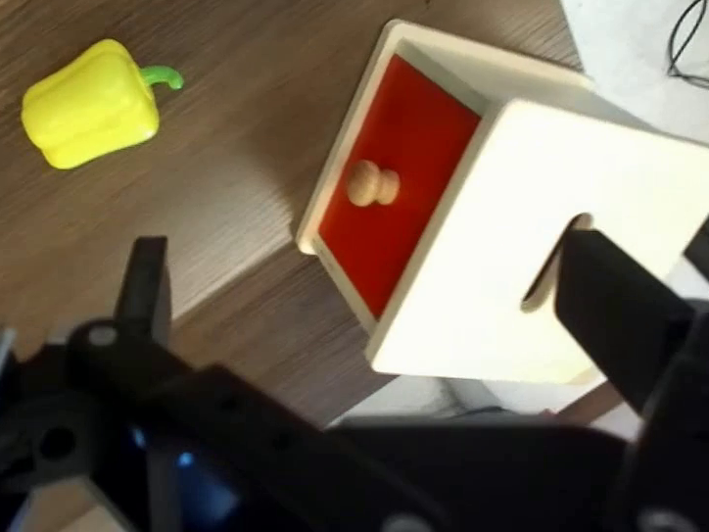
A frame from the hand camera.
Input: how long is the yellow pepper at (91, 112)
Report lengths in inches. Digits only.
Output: 2.7
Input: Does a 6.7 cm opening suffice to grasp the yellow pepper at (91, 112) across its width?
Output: yep
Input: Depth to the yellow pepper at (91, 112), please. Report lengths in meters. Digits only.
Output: 0.325
